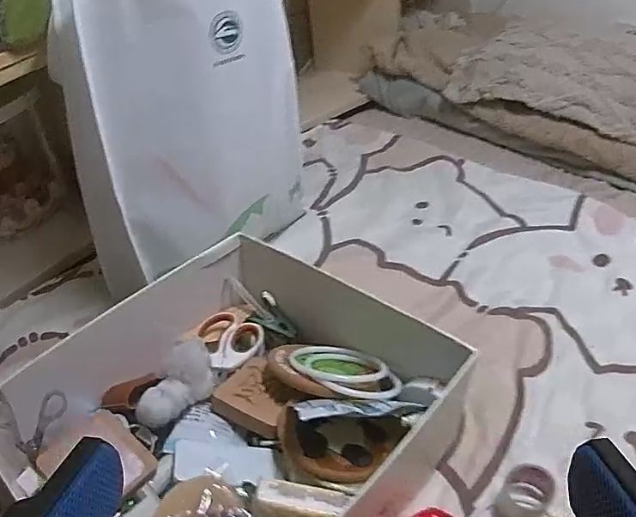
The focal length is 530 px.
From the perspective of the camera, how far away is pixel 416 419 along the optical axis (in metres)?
0.401

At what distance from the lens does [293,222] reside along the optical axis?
0.721 m

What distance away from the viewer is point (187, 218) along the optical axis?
55.0 cm

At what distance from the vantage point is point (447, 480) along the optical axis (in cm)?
40.6

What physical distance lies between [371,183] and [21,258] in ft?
1.724

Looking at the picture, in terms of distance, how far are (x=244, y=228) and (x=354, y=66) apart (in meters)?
0.669

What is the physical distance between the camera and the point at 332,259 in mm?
655

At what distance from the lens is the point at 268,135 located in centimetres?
60.6

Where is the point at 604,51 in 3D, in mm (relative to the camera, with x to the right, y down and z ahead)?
(516, -387, 816)

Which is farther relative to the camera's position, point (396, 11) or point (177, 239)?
point (396, 11)

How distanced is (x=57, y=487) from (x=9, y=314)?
0.600 metres

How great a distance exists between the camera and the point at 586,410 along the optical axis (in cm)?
44.1

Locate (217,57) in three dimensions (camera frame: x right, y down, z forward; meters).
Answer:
(-0.101, -0.199, 0.495)

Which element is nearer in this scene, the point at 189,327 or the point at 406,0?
the point at 189,327

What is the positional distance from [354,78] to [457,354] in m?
0.886

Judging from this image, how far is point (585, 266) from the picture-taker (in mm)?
611

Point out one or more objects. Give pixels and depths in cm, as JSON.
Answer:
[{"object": "tape roll", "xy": [519, 506], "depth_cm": 34.7}, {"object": "tall white tote bag", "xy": [180, 112], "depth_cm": 49.7}, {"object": "white box", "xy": [344, 291], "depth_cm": 45.3}]

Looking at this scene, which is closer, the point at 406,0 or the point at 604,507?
the point at 604,507
